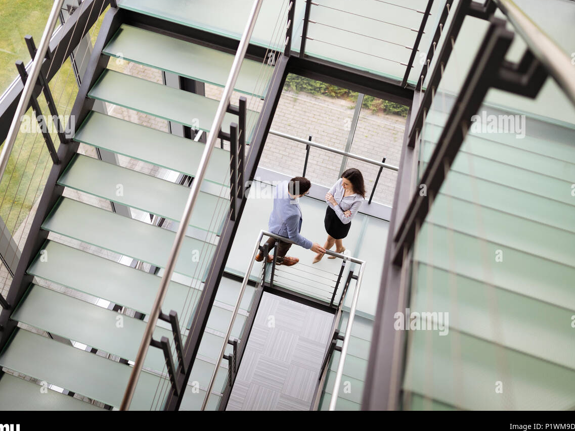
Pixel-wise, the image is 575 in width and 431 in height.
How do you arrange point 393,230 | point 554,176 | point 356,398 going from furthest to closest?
point 356,398, point 554,176, point 393,230

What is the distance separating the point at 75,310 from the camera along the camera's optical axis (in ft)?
9.55

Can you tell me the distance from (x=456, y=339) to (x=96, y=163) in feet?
8.69

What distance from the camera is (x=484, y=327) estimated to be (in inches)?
52.8

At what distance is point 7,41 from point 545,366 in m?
3.64

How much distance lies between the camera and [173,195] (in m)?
2.96

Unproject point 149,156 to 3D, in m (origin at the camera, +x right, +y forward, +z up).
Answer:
(-0.93, 2.93, 0.39)

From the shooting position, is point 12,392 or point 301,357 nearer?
point 12,392

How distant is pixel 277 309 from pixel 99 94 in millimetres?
3513

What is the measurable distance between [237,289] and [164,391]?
2.43 meters

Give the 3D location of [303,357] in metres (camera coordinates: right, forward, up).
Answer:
(0.19, 5.29, -1.71)

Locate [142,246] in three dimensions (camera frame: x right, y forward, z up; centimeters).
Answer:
(-95, 286, -20)

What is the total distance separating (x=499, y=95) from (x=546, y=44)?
6.17 ft

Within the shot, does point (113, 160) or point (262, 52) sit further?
point (113, 160)

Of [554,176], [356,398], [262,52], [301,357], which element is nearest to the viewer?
[554,176]

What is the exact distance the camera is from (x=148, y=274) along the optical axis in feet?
9.63

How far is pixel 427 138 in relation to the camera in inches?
78.3

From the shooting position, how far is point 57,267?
9.47 ft

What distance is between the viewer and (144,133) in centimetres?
303

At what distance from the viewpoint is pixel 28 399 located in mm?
2822

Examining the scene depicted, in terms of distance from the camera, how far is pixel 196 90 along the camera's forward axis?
437cm

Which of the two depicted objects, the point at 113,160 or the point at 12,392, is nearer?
the point at 12,392

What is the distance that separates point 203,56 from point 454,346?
270cm
